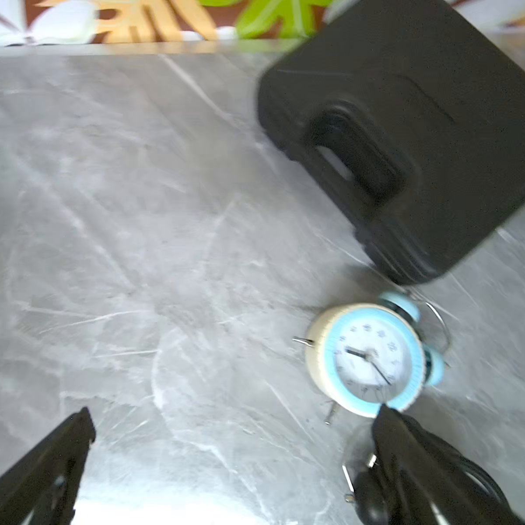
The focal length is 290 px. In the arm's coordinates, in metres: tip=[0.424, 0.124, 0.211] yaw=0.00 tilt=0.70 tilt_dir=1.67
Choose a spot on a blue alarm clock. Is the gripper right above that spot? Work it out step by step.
Blue alarm clock: pixel (372, 365)
Spot straight below the gripper: (243, 367)
Gap right in the picture: about 0.107 m
Gap up in the picture: about 0.007 m
Picture right, in the arm's axes = (cos(yaw), sin(yaw)) = (cos(0.00), sin(0.00)) = (1.000, 0.000)
Picture up, in the arm's axes = (-sin(yaw), cos(yaw)) = (0.000, 1.000)
Move = gap right * picture right + gap up * picture up = 0.107 * (1.000, 0.000) + 0.007 * (0.000, 1.000) = (0.107, 0.007) m
Goal = tip + move = (0.424, 0.124) + (0.107, 0.007) = (0.531, 0.131) m
Distance to move = sqrt(0.107^2 + 0.007^2) = 0.107 m
Lined up (within 0.02 m)? 0.107 >= 0.02, so no
